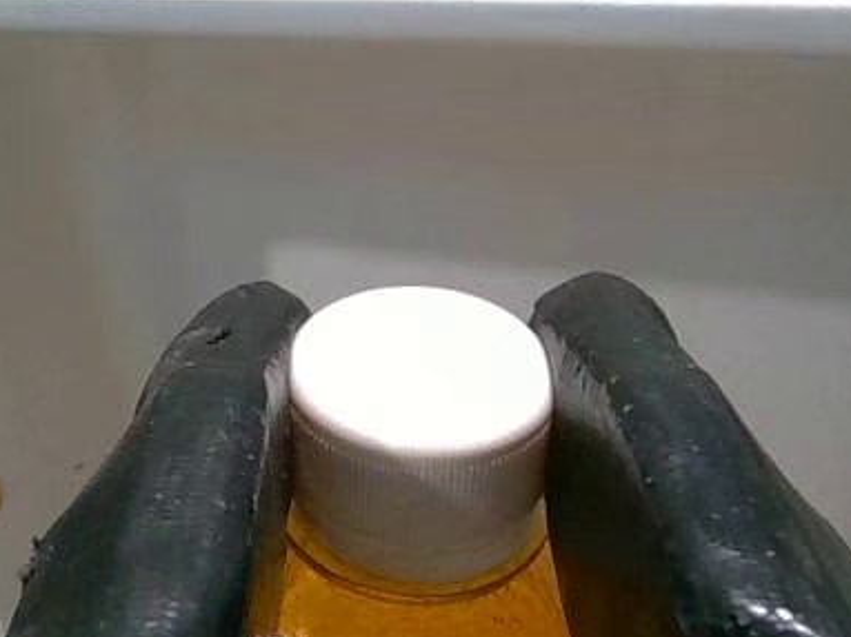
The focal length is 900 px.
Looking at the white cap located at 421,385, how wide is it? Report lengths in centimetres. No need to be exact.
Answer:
Close to 2 centimetres.
